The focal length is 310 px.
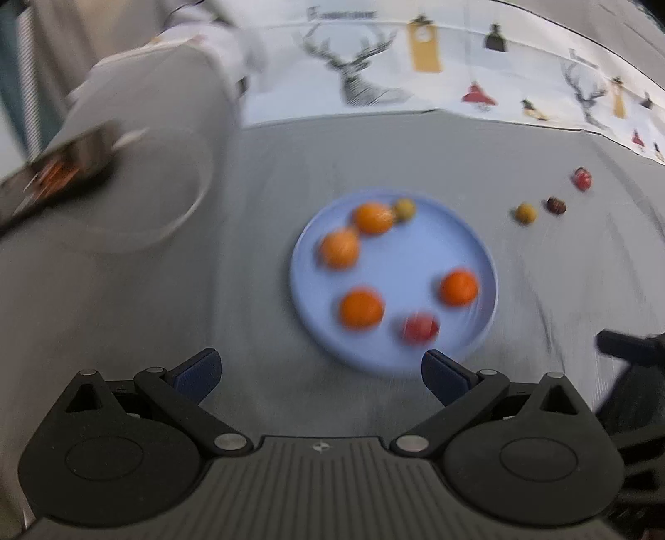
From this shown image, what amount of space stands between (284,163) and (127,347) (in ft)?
1.041

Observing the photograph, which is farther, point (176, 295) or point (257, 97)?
point (257, 97)

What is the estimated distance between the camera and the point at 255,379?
25.5 centimetres

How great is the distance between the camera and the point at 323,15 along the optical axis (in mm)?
420

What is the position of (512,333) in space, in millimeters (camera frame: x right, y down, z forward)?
(187, 57, 264)

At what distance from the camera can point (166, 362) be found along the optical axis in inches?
7.48

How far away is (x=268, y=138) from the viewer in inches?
17.08

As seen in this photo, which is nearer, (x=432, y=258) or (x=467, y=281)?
(x=467, y=281)

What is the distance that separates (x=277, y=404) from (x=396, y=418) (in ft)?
0.332

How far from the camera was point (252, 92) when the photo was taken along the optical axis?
472mm

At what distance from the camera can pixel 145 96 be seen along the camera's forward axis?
23.3 cm

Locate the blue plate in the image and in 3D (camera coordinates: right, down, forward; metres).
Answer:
[478,254], at (0.161, -0.024, 0.293)

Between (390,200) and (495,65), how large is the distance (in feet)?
1.590

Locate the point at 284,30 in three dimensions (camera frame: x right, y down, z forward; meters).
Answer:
(-0.072, -0.443, 0.422)

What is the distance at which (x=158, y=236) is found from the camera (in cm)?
20.1

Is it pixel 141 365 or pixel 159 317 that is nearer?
pixel 141 365

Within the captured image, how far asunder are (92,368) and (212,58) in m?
0.407

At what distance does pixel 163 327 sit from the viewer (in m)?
0.195
